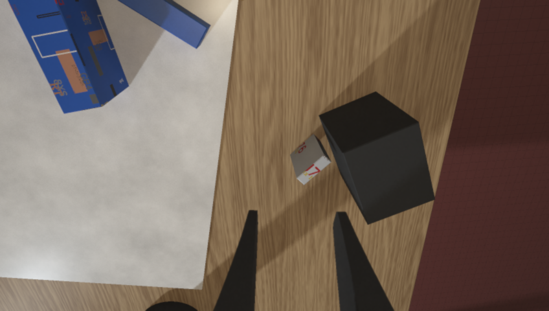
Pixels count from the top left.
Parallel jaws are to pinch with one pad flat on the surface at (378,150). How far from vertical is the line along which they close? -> about 0°
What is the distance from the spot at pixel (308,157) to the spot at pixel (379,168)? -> about 0.08 metres
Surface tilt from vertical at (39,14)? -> about 90°
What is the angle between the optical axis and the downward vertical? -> about 27°
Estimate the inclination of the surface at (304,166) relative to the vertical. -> about 1°
